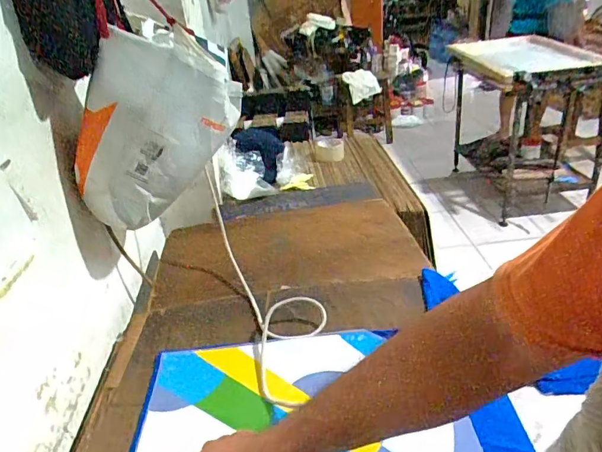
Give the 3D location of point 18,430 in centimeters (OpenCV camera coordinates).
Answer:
(-35.6, 25.7, 56.6)

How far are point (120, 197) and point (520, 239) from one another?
2224mm

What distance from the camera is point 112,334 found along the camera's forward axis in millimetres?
869

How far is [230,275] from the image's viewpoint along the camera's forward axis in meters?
0.95

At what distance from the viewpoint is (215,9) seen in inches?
94.41

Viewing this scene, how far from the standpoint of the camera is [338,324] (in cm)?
84.8

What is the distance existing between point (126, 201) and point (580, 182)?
99.47 inches

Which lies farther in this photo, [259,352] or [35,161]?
[259,352]

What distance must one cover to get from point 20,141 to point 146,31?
10.88 inches

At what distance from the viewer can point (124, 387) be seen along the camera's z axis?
0.73 meters

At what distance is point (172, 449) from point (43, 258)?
12.94 inches

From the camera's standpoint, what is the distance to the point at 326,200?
4.153ft

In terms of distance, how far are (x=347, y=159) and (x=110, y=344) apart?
833mm

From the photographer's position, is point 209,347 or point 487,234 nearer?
point 209,347

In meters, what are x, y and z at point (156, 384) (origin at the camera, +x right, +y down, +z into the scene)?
(-0.231, 0.253, 0.720)

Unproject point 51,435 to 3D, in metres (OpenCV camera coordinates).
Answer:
(-0.349, 0.292, 0.629)

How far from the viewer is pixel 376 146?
57.20 inches

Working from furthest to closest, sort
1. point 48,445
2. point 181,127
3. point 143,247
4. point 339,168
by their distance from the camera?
point 339,168 → point 143,247 → point 181,127 → point 48,445

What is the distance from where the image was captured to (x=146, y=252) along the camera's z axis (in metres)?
1.16

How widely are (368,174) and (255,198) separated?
36.1cm

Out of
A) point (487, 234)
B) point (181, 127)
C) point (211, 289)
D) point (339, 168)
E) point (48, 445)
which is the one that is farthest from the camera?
point (487, 234)

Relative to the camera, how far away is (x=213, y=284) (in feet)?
3.08
